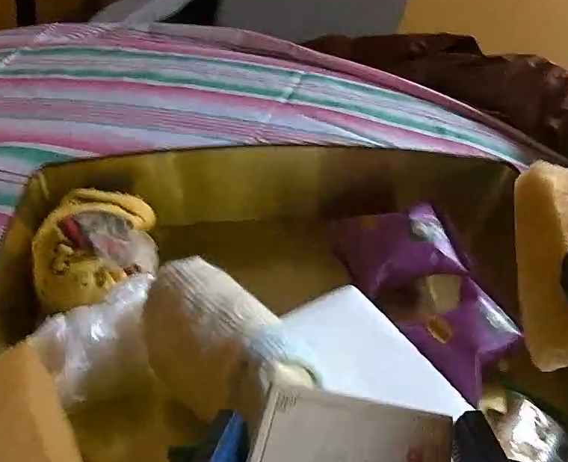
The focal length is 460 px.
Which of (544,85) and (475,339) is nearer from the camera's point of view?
(475,339)

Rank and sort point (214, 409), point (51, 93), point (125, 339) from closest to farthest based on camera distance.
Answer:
point (214, 409), point (125, 339), point (51, 93)

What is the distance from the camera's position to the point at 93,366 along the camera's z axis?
0.523 feet

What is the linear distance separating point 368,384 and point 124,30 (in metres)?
0.50

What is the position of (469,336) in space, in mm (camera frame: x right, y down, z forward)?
(82, 46, 188)

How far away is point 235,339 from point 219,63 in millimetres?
354

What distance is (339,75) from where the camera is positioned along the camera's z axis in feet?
1.44

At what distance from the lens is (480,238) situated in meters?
0.28

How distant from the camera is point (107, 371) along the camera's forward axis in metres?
0.16

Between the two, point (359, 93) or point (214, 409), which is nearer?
point (214, 409)

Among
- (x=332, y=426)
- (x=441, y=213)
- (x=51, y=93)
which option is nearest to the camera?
(x=332, y=426)

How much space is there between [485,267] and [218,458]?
22.0 cm

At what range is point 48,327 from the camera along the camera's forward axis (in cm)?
16.2

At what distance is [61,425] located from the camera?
4.97 inches

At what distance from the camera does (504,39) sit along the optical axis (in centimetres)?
79.7

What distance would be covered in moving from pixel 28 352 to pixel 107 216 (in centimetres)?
8.3

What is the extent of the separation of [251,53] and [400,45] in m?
0.24

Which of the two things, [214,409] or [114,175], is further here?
[114,175]

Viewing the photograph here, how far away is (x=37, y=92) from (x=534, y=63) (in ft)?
1.61

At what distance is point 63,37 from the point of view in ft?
1.57

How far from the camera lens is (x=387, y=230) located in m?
0.24

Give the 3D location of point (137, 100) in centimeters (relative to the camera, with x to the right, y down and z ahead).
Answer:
(-12.5, -11.3, 36.8)

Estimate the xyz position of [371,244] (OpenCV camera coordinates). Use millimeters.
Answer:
(46, 7, 239)
